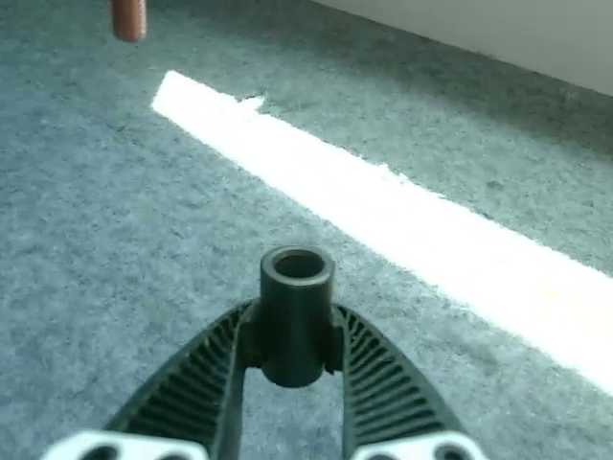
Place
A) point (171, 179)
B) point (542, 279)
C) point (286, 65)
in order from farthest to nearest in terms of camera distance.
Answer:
point (286, 65)
point (171, 179)
point (542, 279)

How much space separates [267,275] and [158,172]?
0.22 m

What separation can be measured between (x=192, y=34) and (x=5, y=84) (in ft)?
0.57

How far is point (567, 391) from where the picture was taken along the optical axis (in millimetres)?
199

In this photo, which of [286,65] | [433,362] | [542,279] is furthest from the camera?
[286,65]

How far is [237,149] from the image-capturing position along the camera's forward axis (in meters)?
0.31

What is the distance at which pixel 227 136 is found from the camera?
0.32 meters

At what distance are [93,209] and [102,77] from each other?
16.6 centimetres

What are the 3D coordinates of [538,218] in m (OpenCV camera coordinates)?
(0.139, -0.007, 0.272)

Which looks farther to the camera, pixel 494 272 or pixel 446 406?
pixel 494 272

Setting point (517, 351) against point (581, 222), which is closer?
point (517, 351)

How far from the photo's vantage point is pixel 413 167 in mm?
304

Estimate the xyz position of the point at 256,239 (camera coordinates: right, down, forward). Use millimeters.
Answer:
(-37, 5, 257)

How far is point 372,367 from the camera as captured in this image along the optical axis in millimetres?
97

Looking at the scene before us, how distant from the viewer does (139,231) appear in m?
0.26

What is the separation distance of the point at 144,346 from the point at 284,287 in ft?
0.46

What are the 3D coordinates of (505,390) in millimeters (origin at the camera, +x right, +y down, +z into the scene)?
(86, 73, 199)

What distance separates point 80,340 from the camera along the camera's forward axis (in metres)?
0.21

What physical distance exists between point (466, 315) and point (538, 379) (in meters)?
0.04

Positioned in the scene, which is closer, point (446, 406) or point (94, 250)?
point (446, 406)

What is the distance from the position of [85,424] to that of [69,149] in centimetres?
20.3

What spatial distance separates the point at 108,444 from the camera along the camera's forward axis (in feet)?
0.23

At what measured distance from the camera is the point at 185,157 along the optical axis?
0.31m
